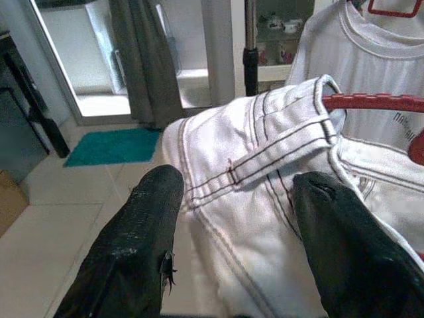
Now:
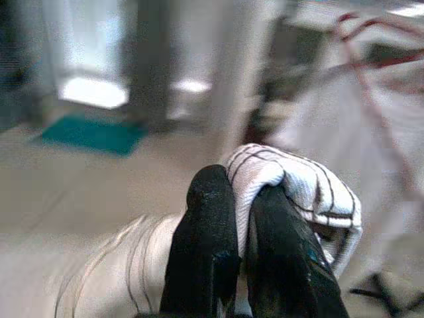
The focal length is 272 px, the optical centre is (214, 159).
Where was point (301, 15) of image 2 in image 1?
out of view
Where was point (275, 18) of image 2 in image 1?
out of view
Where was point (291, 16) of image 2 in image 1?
out of view
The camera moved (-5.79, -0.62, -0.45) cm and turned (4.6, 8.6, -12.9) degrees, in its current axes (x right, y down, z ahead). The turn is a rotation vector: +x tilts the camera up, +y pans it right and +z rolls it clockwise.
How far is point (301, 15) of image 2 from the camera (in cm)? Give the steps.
Match in image 1: out of view, so can't triangulate
Depth by eye ≈ 92.7 cm
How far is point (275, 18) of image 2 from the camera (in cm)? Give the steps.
Match in image 1: out of view, so can't triangulate
Depth by eye ≈ 93.8 cm
